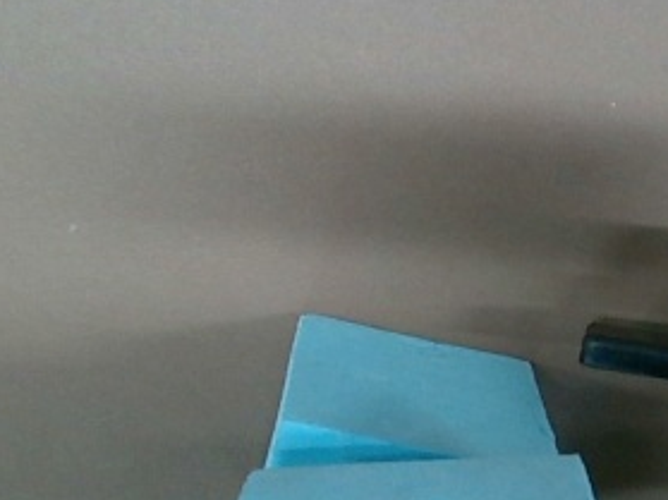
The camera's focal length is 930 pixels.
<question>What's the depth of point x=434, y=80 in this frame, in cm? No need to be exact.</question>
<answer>about 23 cm</answer>
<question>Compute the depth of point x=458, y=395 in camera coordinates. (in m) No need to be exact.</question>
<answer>about 0.21 m</answer>
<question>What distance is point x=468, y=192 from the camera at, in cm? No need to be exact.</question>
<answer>about 23 cm</answer>
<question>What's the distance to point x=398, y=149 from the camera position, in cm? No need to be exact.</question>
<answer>about 23 cm</answer>
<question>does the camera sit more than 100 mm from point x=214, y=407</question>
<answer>yes</answer>
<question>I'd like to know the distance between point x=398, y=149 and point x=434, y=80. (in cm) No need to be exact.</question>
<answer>about 2 cm</answer>
